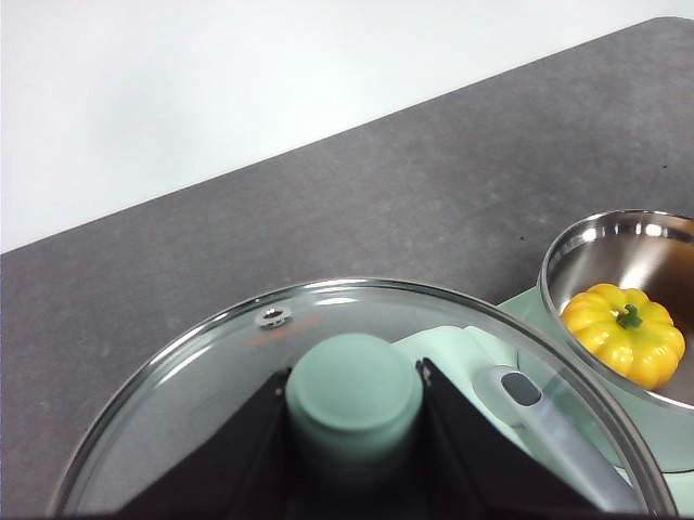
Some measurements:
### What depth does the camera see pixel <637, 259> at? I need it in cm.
36.2 cm from the camera.

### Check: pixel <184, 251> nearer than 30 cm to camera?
No

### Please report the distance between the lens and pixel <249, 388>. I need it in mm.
Looks like 163 mm.

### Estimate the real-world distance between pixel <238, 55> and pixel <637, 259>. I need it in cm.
44.5 cm or so.

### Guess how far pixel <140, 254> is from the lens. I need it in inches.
21.5 in.

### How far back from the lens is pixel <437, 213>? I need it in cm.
It's 56.3 cm away.

